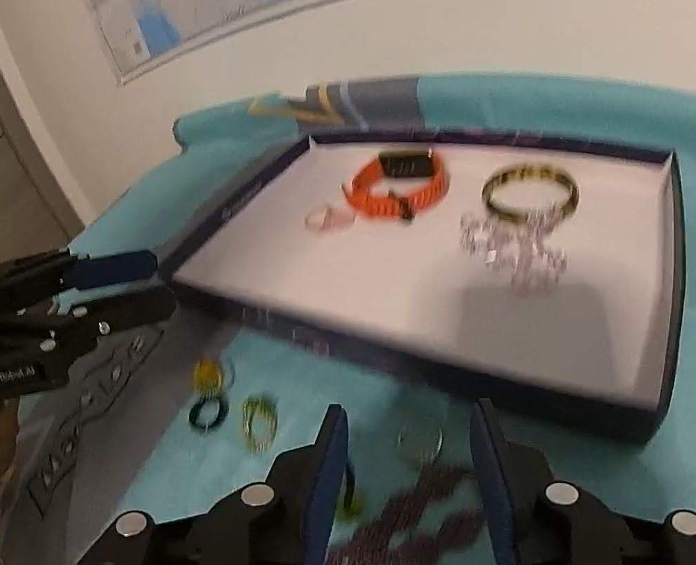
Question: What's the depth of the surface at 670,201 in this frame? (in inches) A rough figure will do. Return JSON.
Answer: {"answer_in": 8}

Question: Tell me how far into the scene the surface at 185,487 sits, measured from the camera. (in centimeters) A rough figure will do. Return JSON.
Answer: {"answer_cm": 18}

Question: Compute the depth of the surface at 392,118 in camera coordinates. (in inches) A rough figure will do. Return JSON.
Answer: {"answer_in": 16}

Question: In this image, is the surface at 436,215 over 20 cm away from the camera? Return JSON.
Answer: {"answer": true}

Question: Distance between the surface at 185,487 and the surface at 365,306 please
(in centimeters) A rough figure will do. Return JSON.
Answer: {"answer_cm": 13}

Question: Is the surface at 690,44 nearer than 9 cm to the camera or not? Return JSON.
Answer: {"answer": false}

